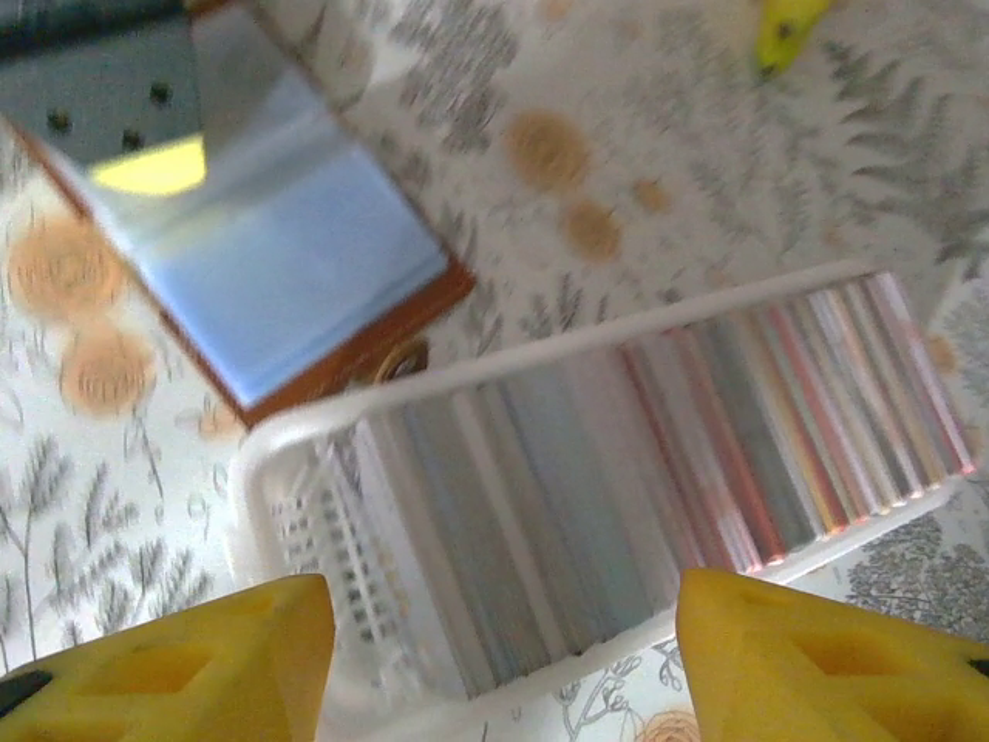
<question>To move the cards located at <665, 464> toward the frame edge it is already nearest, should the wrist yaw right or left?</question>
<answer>left</answer>
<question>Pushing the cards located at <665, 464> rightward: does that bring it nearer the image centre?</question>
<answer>no</answer>
